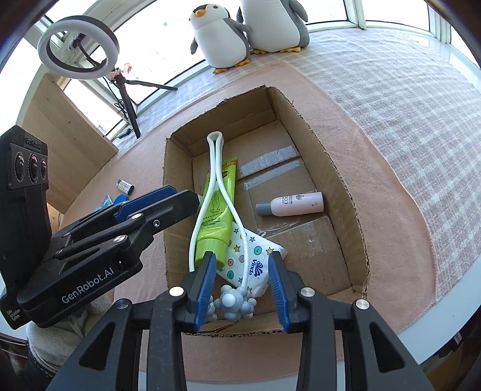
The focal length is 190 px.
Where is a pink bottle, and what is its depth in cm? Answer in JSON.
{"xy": [311, 202], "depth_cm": 17.3}
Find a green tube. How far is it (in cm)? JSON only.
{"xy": [214, 232], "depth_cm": 16.5}
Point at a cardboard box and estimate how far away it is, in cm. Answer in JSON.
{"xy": [281, 156], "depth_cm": 22.5}
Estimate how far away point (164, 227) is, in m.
0.11
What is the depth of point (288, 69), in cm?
30.2
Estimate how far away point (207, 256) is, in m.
0.11
